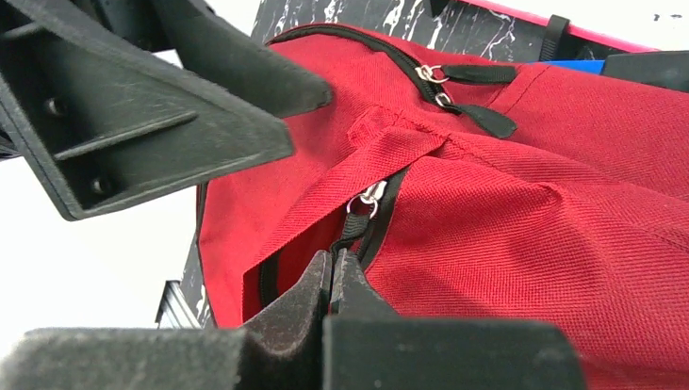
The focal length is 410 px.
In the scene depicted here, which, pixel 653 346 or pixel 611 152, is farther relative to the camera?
pixel 611 152

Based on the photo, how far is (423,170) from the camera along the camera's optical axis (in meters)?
0.16

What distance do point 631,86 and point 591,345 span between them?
131 millimetres

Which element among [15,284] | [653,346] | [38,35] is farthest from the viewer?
[15,284]

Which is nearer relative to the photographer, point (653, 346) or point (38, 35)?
point (653, 346)

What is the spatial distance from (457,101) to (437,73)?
0.070 ft

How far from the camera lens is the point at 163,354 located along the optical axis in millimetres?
32

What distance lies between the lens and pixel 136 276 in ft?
2.64

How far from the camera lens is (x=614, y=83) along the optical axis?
194mm

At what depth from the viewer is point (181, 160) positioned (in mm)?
155

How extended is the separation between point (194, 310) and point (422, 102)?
647 millimetres

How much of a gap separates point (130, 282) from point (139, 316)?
3.12 inches

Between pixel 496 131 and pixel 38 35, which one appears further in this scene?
pixel 496 131

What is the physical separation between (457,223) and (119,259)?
2.589 feet

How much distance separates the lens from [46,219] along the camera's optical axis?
2.285 ft

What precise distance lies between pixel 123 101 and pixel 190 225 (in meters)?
0.73

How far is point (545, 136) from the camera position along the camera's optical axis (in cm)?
19.6

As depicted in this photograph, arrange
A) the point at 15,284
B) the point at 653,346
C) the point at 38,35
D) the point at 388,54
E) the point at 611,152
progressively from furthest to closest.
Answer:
the point at 15,284, the point at 388,54, the point at 611,152, the point at 38,35, the point at 653,346

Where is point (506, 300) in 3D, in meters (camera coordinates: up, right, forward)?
(-0.037, 0.057, 0.140)

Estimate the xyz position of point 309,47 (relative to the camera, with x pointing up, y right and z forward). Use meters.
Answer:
(0.096, -0.022, 0.270)

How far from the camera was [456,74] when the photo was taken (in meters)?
0.23

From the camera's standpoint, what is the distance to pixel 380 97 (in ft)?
0.68

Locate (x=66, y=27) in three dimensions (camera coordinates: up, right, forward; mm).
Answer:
(53, -87, 132)
